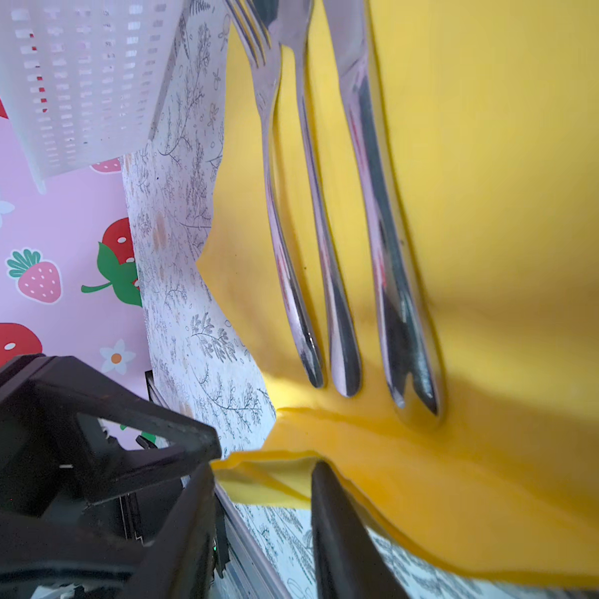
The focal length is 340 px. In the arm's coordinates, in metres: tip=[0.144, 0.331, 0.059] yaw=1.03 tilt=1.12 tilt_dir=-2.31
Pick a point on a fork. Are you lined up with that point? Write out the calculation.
Fork: pixel (263, 53)
Spot straight below the gripper: (288, 472)
Error right in the image ≈ -0.072 m
Error up in the image ≈ 0.124 m
Image right, in the arm's axes = (cos(yaw), sin(yaw)) = (cos(1.03), sin(1.03)) = (0.515, 0.857)
Image up, in the arm's axes = (-sin(yaw), cos(yaw)) = (-0.857, 0.515)
Move = error right · image right + error up · image up = -0.072 · (0.515, 0.857) + 0.124 · (-0.857, 0.515) = (-0.143, 0.002) m
Goal = tip + move = (0.144, 0.331) + (-0.143, 0.002) = (0.001, 0.333) m
Distance to move = √((-0.143)² + 0.002²) = 0.143 m
Lined up (within 0.02 m)? 0.143 ≥ 0.02, so no
